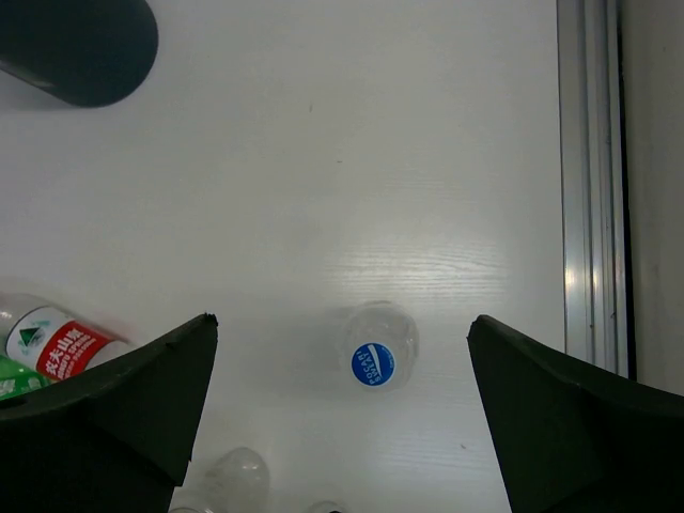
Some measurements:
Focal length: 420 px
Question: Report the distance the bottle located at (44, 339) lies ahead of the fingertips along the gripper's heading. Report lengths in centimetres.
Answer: 14

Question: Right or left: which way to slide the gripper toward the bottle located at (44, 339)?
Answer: left

